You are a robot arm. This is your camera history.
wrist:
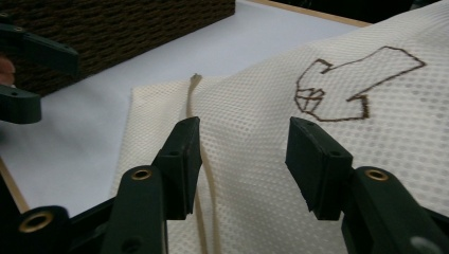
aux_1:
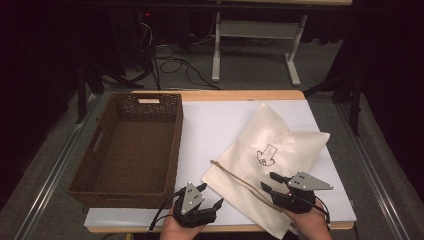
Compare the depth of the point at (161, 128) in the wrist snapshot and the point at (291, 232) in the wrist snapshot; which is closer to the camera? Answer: The point at (291, 232) in the wrist snapshot
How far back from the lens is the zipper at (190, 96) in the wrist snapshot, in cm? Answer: 23.6cm
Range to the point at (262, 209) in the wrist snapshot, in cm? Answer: 14.2cm
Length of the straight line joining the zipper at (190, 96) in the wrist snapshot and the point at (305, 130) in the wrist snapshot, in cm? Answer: 16.2cm
